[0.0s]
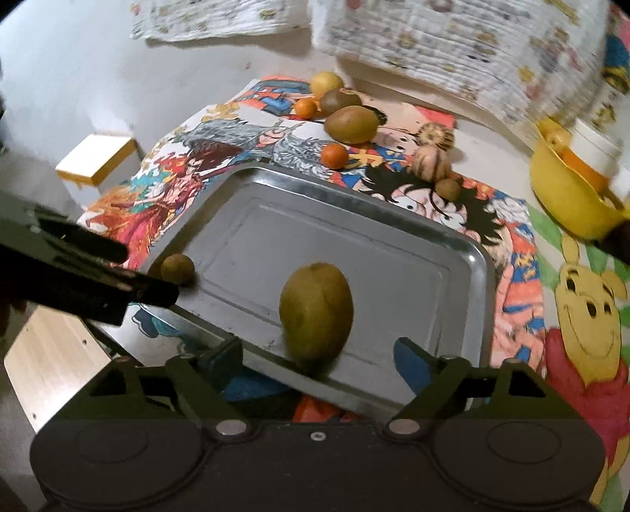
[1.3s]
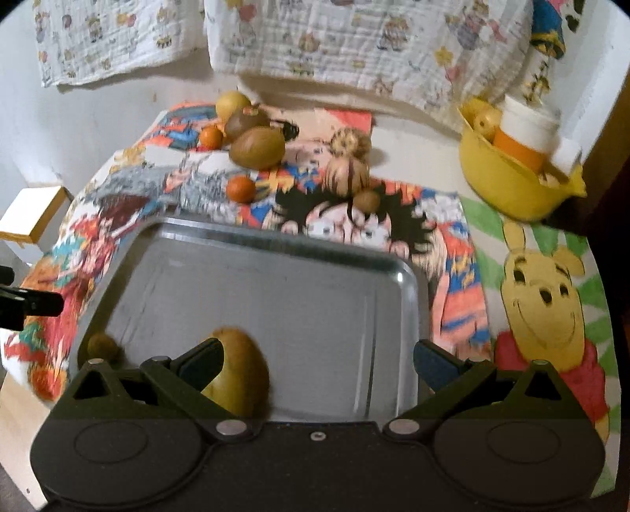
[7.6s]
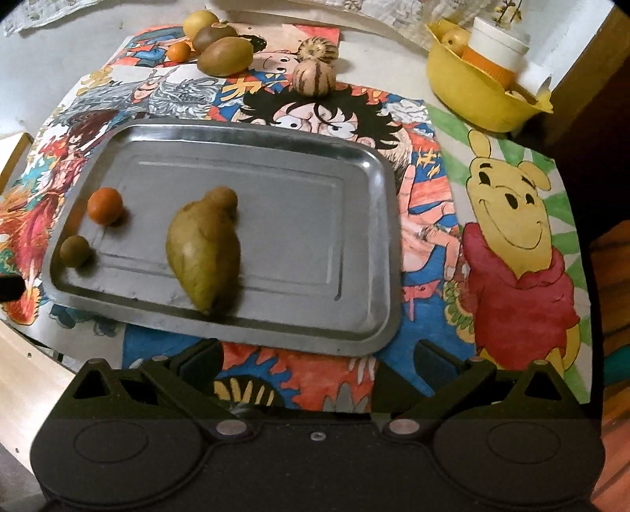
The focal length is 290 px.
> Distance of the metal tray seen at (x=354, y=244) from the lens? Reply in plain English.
The z-distance from the camera to the metal tray seen at (x=354, y=244) is 0.244 meters.
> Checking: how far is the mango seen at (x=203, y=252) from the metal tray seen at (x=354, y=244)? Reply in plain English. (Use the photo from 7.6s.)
The mango seen at (x=203, y=252) and the metal tray seen at (x=354, y=244) are 0.125 meters apart.
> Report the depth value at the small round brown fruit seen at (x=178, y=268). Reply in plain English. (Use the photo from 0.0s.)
Seen from the camera, the small round brown fruit seen at (x=178, y=268) lies at a depth of 0.228 meters.
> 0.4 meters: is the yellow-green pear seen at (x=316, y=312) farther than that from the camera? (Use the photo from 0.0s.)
no
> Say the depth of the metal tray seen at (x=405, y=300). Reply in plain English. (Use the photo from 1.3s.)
Looking through the camera, the metal tray seen at (x=405, y=300) is about 0.265 meters away.
